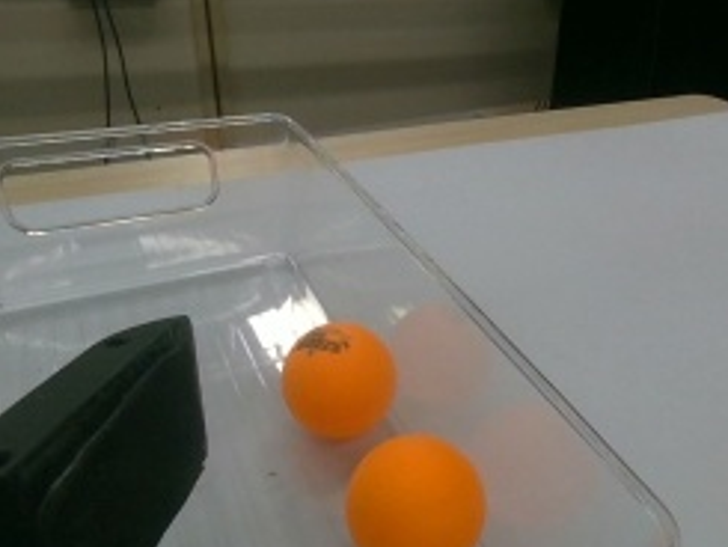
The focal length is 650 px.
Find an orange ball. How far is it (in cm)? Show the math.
Position in the image: (340, 382)
Opposite edges: (298, 340), (378, 420)
Size in the image = sqrt((378 - 298)^2 + (420 - 340)^2) = 113 px
True size ≈ 3.8 cm
Distance from the camera = focal length * true size / size in the image = 650 * 3.8 / 113 = 21.9 cm
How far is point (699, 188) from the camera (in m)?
0.453
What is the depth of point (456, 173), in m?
0.442
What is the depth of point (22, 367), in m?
0.254
